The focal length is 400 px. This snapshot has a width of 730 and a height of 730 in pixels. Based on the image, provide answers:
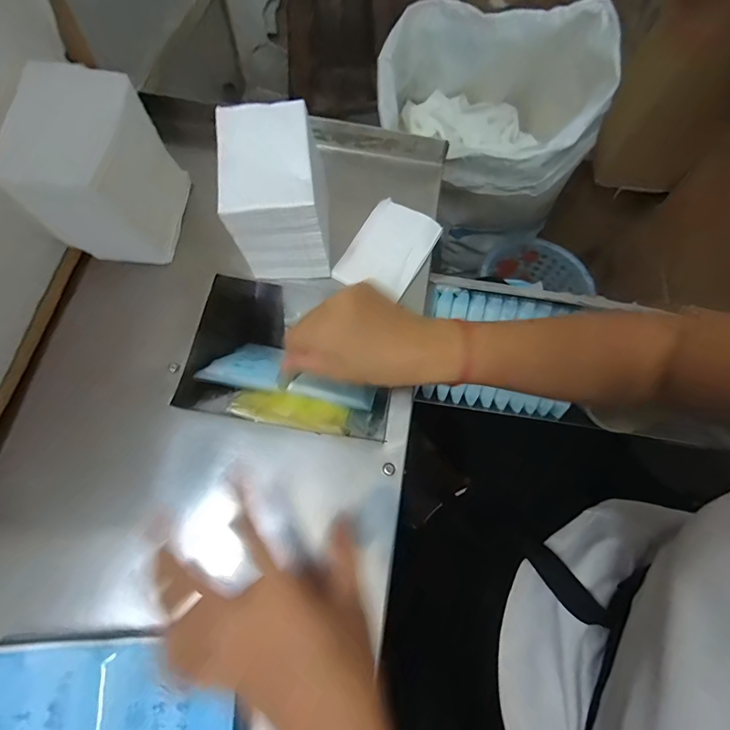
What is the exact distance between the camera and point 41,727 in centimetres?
23.5

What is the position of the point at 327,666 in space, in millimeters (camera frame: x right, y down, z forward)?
(-19, 150, 199)

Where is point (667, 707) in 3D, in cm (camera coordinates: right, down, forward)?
(13.3, 15.0, 17.5)

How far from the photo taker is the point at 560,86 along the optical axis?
72.4 cm

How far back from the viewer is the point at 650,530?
0.340 m

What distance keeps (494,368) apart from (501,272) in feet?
2.646

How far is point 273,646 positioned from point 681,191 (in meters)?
1.369

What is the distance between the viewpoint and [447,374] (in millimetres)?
294

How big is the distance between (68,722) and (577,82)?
1009mm

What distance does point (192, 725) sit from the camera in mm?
233

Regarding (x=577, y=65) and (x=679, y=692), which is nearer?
(x=679, y=692)

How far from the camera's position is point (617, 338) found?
294mm

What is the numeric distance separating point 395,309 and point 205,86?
1.556 m

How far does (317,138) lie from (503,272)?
28.99 inches

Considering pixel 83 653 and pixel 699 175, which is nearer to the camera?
pixel 83 653

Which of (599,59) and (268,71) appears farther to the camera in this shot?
(268,71)

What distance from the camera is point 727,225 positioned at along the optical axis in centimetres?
107.1

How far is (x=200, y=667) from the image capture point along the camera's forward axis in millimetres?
213

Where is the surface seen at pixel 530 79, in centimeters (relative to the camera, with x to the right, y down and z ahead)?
(30.7, -53.0, 74.1)

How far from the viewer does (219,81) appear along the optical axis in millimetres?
1399

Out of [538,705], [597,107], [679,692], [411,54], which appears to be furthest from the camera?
[411,54]

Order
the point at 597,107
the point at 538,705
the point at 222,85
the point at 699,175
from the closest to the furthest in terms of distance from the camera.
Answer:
the point at 538,705 → the point at 597,107 → the point at 699,175 → the point at 222,85

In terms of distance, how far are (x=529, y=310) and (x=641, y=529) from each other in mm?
217
